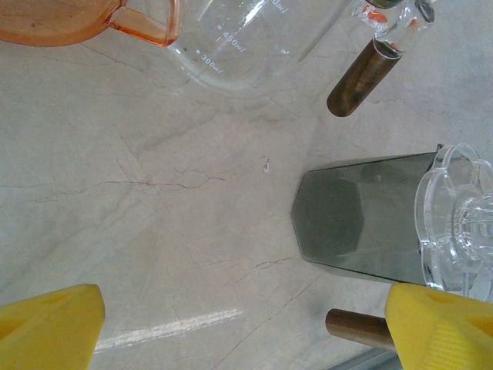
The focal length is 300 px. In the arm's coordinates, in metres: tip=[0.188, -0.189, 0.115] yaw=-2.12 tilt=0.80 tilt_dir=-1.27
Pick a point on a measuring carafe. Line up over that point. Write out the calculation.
Measuring carafe: at (246, 46)
Where the gripper would land: (146, 264)
Offset right in the image ≈ 0.066 m
Offset up in the image ≈ 0.152 m
Image right, in the arm's axes = (cos(yaw), sin(yaw)) = (cos(-2.12), sin(-2.12)) = (-0.522, -0.853)
Image up, in the arm's axes = (-sin(yaw), cos(yaw)) = (0.853, -0.522)
Move = offset right × image right + offset up × image up = 0.066 × (-0.522, -0.853) + 0.152 × (0.853, -0.522) = (0.095, -0.136) m
Goal = tip + move = (0.188, -0.189) + (0.095, -0.136) = (0.283, -0.325) m
Length of the move = √(0.095² + (-0.136)²) = 0.166 m
Lined up to begin with (within 0.02 m)? 0.166 ≥ 0.02, so no
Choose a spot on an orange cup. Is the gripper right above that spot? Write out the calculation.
Orange cup: at (85, 20)
Where the gripper would land: (146, 264)
Offset right in the image ≈ -0.039 m
Offset up in the image ≈ 0.133 m
Image right, in the arm's axes = (cos(yaw), sin(yaw)) = (cos(-2.12), sin(-2.12)) = (-0.522, -0.853)
Image up, in the arm's axes = (-sin(yaw), cos(yaw)) = (0.853, -0.522)
Move = offset right × image right + offset up × image up = -0.039 × (-0.522, -0.853) + 0.133 × (0.853, -0.522) = (0.134, -0.036) m
Goal = tip + move = (0.188, -0.189) + (0.134, -0.036) = (0.322, -0.225) m
Length of the move = √(0.134² + (-0.036)²) = 0.139 m
Lined up (within 0.02 m)? 0.139 ≥ 0.02, so no
